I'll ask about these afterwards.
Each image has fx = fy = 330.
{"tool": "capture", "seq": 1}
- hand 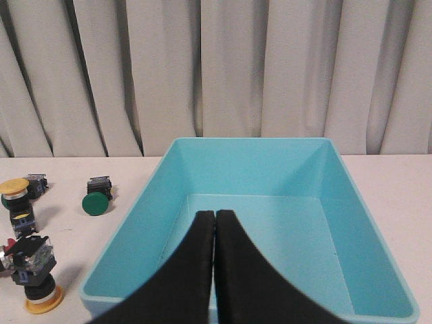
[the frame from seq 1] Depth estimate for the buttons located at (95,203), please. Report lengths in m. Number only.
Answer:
0.52
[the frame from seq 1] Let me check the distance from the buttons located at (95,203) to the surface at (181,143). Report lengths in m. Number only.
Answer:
0.16
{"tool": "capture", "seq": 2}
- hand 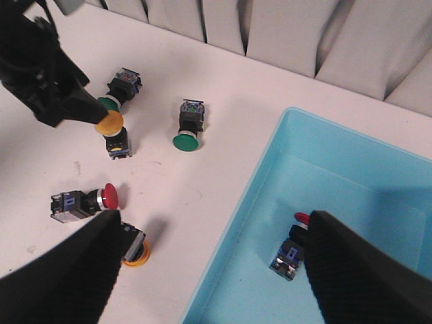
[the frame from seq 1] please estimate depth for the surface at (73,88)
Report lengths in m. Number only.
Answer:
0.65
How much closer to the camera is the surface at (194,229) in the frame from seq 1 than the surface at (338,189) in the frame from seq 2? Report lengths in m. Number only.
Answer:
0.38
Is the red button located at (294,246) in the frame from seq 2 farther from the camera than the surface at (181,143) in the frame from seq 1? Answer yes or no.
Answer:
no
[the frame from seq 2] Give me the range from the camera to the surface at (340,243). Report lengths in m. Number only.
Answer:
0.09
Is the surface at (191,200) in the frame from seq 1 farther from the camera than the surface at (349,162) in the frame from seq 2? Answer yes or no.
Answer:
yes
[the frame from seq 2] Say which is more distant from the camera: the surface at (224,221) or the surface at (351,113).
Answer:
surface at (351,113)
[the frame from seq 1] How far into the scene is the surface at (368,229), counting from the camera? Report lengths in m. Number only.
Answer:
0.31
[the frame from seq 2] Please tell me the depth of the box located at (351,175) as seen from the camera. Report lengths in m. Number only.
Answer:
0.47
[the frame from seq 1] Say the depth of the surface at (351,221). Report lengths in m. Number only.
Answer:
0.36
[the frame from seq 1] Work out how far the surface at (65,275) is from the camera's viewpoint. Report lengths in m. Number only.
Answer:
0.41
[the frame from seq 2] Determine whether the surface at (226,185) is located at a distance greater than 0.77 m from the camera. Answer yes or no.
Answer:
no
